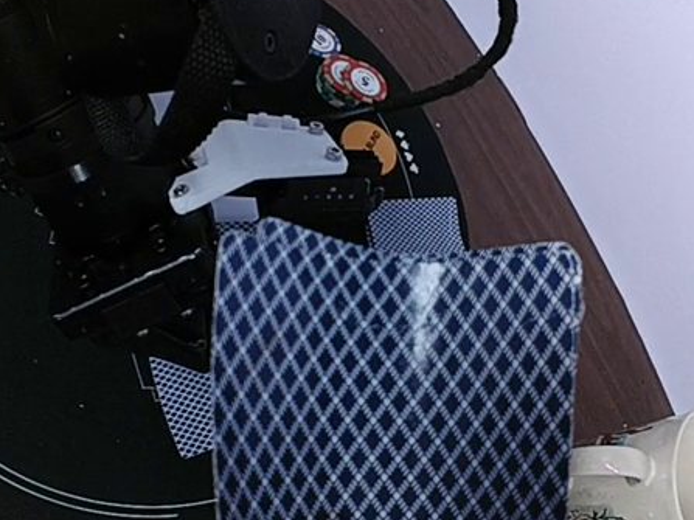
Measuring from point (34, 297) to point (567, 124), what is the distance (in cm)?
50.1

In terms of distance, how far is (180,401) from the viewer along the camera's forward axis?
0.273 metres

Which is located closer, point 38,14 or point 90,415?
point 38,14

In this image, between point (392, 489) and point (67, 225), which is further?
point (67, 225)

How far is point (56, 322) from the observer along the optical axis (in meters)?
0.167

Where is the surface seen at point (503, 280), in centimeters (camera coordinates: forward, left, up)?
(7.5, -2.3, -0.3)

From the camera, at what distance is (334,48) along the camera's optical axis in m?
0.423

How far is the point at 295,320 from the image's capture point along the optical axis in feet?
0.236

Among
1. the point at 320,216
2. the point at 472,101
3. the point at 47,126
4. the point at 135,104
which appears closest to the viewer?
the point at 47,126

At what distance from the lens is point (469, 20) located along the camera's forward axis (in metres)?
0.550

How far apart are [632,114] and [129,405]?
491 mm

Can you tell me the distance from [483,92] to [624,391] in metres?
0.339

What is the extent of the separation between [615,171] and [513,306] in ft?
1.605

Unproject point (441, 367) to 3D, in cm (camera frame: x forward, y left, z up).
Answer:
(7.3, -1.3, -1.5)

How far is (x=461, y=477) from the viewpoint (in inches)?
2.71

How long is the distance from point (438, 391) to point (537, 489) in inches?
0.82

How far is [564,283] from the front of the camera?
2.85 inches

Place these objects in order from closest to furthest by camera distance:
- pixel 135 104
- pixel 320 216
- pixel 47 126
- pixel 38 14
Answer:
pixel 38 14 → pixel 47 126 → pixel 135 104 → pixel 320 216

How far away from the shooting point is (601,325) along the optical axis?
18.80 inches

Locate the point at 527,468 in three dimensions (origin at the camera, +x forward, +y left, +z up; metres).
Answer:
(0.068, -0.025, -0.030)

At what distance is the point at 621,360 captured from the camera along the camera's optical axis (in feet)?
1.563

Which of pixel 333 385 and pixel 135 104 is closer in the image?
pixel 333 385

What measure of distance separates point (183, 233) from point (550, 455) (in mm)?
149
